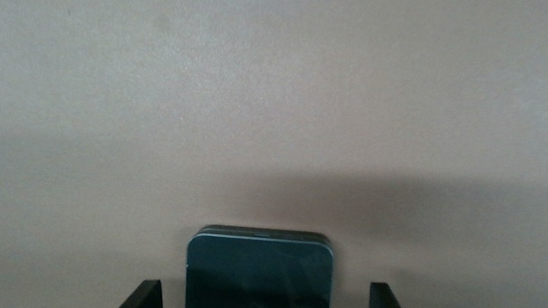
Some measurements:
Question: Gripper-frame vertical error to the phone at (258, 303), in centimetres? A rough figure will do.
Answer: 1 down

